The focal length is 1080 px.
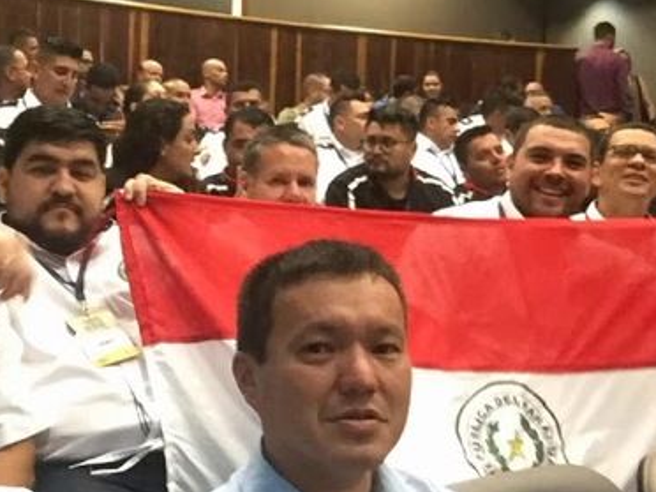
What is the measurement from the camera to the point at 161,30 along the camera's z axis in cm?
932

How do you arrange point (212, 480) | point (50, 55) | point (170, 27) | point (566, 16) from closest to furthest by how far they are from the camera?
1. point (212, 480)
2. point (50, 55)
3. point (170, 27)
4. point (566, 16)

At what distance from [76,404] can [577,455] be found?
45.2 inches

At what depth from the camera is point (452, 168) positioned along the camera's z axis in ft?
21.8

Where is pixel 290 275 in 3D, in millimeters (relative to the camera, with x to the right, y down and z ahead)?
(-56, 44, 1600)

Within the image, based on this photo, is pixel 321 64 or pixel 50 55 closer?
pixel 50 55

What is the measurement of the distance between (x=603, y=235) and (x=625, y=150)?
706mm

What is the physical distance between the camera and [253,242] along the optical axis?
244 centimetres

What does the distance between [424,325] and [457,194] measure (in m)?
2.96

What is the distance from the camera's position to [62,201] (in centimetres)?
246

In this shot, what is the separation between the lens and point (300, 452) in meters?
1.52

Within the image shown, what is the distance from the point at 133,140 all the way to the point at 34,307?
1.69 meters

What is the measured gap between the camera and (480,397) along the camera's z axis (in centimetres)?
247

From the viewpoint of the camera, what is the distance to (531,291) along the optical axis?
2.63 m

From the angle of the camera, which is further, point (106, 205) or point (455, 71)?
point (455, 71)

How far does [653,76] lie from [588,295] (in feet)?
30.4

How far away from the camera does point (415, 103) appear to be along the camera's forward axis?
7537mm

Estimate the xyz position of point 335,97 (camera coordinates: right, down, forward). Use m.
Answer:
(0.05, -0.94, 6.84)

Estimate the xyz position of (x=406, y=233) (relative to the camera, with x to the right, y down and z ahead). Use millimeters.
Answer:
(184, -29, 2561)

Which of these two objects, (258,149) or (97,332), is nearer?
(97,332)

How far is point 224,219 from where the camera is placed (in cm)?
243

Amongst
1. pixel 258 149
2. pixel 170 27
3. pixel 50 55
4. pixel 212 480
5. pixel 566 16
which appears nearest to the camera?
pixel 212 480

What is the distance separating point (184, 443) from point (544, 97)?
7.12m
